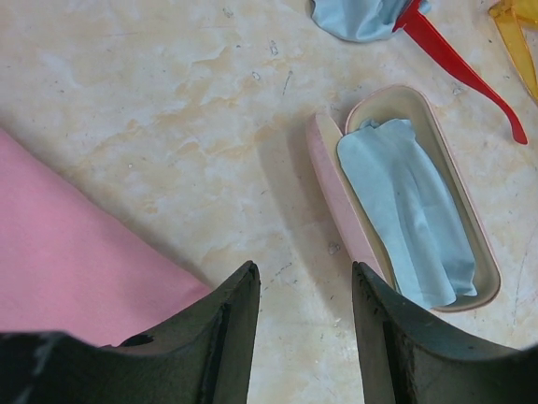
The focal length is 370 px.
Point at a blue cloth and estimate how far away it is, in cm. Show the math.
Pixel: (356, 21)
Edges: (315, 21), (395, 21)
Apparent span = 395 - 315 = 80 px
Physical span ≈ 6.2 cm
Distance from the camera = focal length × physical span / apparent span = 370 × 6.2 / 80 = 28.7 cm
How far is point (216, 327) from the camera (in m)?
0.085
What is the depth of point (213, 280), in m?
0.230
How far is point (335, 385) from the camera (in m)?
0.248
